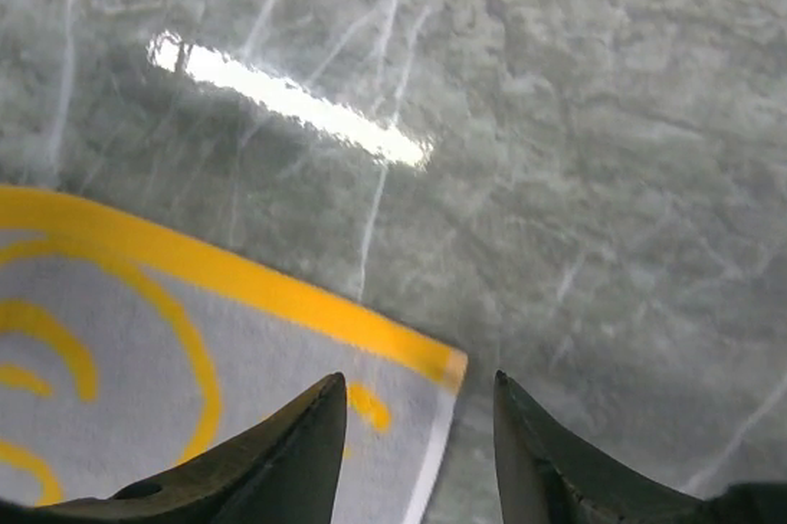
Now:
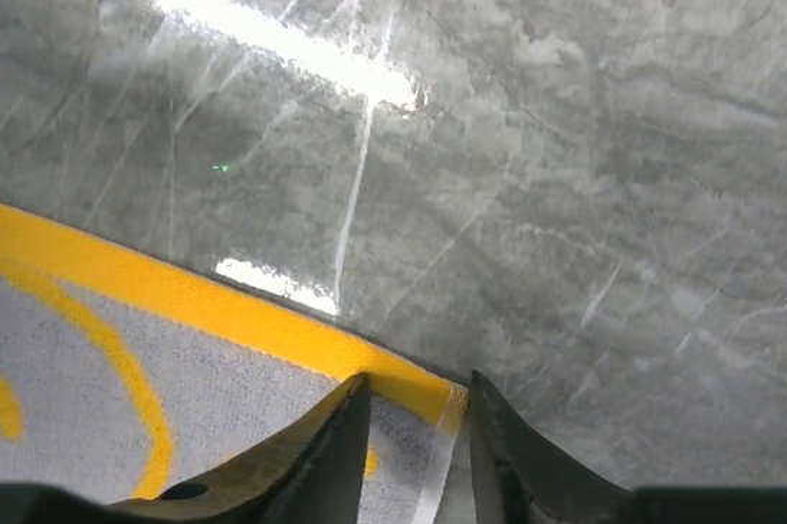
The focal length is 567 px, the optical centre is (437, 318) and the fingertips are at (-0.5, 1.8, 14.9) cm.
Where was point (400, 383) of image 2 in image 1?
[410, 351]
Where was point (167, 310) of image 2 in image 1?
[225, 289]
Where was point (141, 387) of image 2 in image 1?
[199, 355]
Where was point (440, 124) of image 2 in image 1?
[445, 140]
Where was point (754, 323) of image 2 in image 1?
[695, 294]
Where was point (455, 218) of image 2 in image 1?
[456, 211]
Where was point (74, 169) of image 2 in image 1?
[159, 176]
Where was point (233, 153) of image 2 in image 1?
[286, 163]
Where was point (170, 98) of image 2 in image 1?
[239, 121]
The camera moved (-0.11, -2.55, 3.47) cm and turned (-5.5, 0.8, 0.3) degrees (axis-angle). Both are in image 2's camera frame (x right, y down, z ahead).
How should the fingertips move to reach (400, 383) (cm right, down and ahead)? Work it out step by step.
In image 1: (410, 351)
Lens distortion: small
With the camera's turn undone = (410, 351) rotated by (5.5, -0.8, -0.3) degrees = (402, 297)
Shift in y = 297 − 383 = -86 px
Pixels from centre = 297 − 318 = -21 px
Depth = (focal length × move down − pixels from centre × move ahead) / shift = (567 × (-2.55) − (-21) × 3.47) / (-86) = (-1445.85 − (-72.87)) / (-86) = -1372.98 / (-86) = 16.0 cm
Right of the camera = (x − centre x) × depth / focal length = (400 − 437) × 16.0 / 567 = -1.0 cm
Down from the camera = (y − centre y) × depth / focal length = (383 − 318) × 16.0 / 567 = 1.8 cm
Offset = (right, down, depth) − fingertips = (-1.0, 1.8, 16.0) − (-0.5, 1.8, 14.9) = (-0.5, 0.0, 1.1) cm
Between the fingers? maybe
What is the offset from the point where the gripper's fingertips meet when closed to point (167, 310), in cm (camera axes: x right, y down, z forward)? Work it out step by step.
In image 1: (225, 289)
Lens distortion: small
With the camera's turn undone = (225, 289) rotated by (5.5, -0.8, -0.3) degrees = (214, 235)
Shift in y = 235 − 310 = -75 px
Pixels from centre = 235 − 318 = -83 px
Depth = (focal length × move down − pixels from centre × move ahead) / shift = (567 × (-2.55) − (-83) × 3.47) / (-75) = (-1445.85 − (-288.01)) / (-75) = -1157.84 / (-75) = 15.4 cm
Right of the camera = (x − centre x) × depth / focal length = (167 − 437) × 15.4 / 567 = -7.3 cm
Down from the camera = (y − centre y) × depth / focal length = (310 − 318) × 15.4 / 567 = -0.2 cm
Offset = (right, down, depth) − fingertips = (-7.3, -0.2, 15.4) − (-0.5, 1.8, 14.9) = (-6.8, -2.0, 0.5) cm
Between the fingers? no
